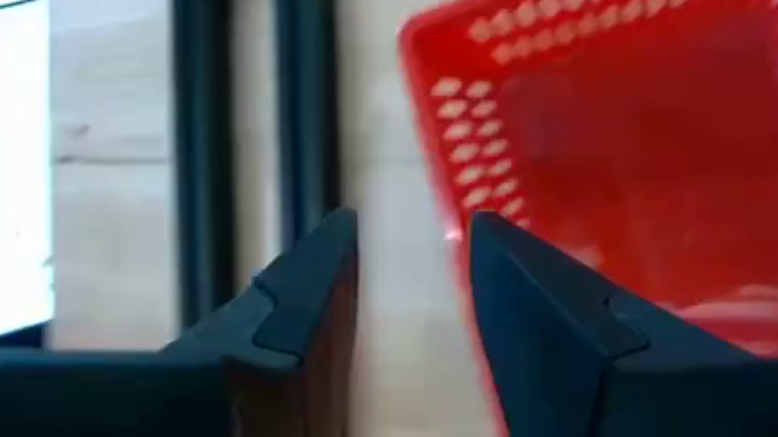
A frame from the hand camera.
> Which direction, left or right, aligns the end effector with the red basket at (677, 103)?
right
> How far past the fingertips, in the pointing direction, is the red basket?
86 mm
